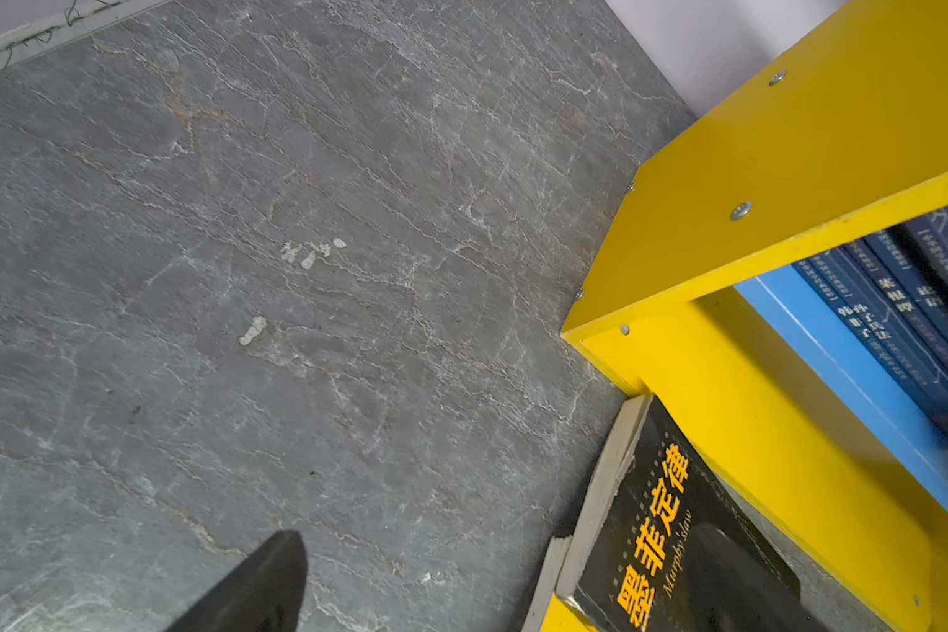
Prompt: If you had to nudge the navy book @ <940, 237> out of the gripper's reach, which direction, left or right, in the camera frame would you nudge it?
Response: right

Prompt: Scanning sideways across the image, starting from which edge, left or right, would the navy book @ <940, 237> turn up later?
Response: left

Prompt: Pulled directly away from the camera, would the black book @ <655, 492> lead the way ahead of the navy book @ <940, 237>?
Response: yes

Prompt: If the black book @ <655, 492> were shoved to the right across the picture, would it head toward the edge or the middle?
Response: the edge

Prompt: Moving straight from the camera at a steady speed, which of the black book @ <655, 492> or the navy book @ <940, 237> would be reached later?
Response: the black book

